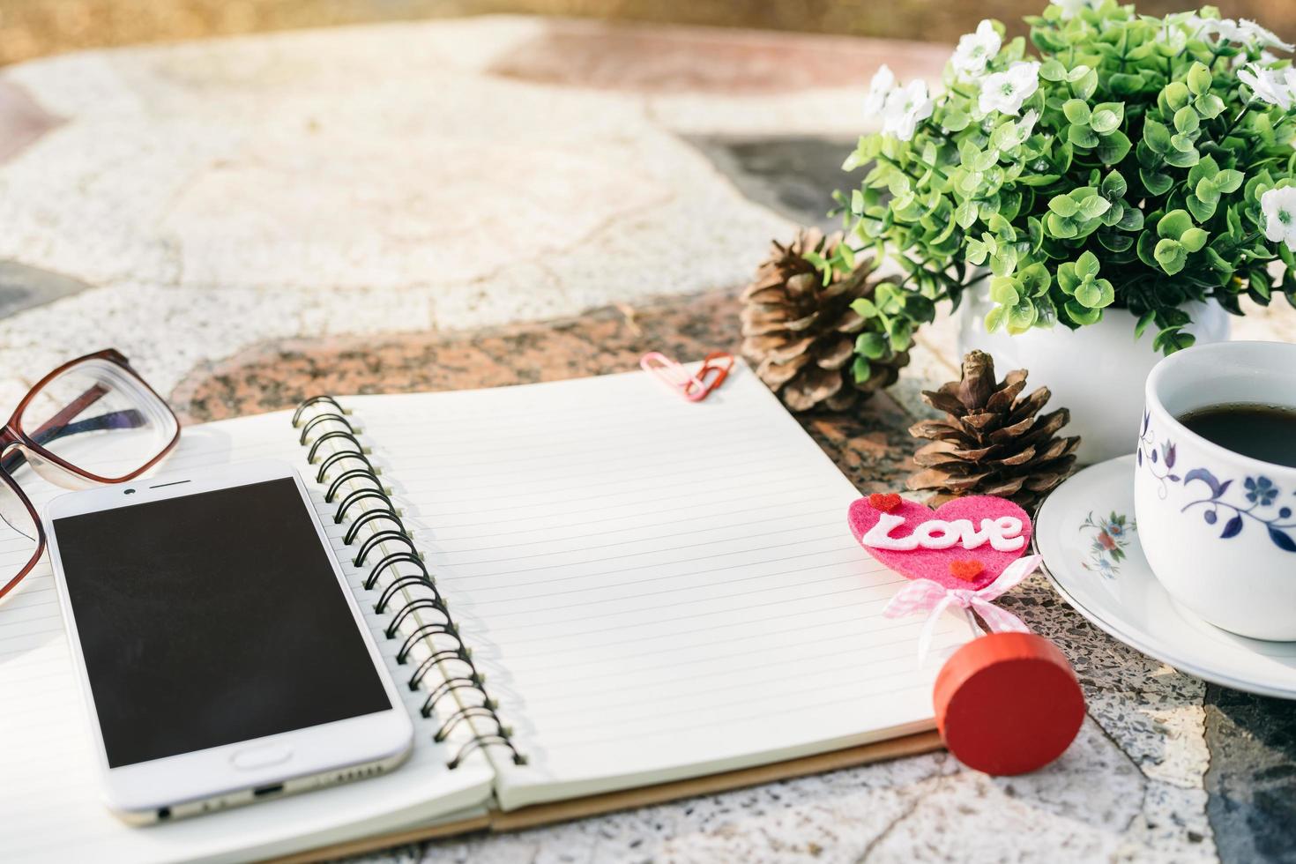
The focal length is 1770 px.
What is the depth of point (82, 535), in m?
0.523
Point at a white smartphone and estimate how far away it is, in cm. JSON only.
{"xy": [217, 643], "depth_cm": 48.1}
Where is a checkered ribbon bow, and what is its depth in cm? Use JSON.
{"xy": [962, 600], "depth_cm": 50.0}
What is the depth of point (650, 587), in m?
0.520
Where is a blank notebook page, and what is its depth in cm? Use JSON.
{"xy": [651, 578], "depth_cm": 52.4}
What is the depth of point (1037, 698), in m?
0.458
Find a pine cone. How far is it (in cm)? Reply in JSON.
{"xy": [810, 328], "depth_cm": 62.3}
